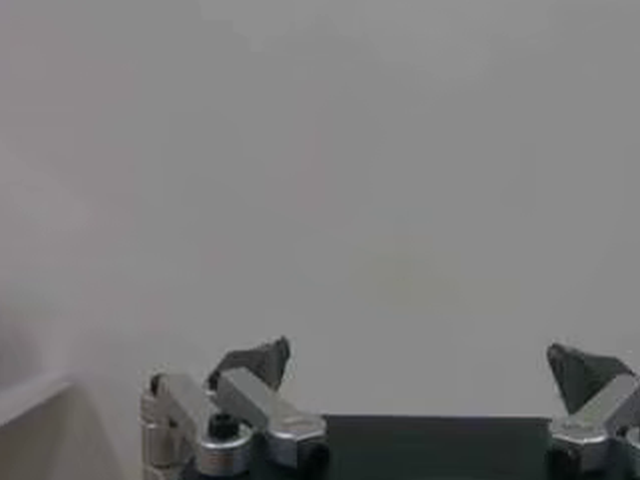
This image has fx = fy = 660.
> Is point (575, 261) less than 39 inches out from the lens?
yes
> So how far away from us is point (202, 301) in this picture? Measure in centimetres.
70.5 centimetres, roughly.
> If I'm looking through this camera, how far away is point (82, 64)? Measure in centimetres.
Looks like 69.3 centimetres.
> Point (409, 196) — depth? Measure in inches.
Maybe 25.6 inches.
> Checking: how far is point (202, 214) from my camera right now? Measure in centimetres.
I'd say 69.1 centimetres.
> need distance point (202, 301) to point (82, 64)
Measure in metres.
0.273 metres
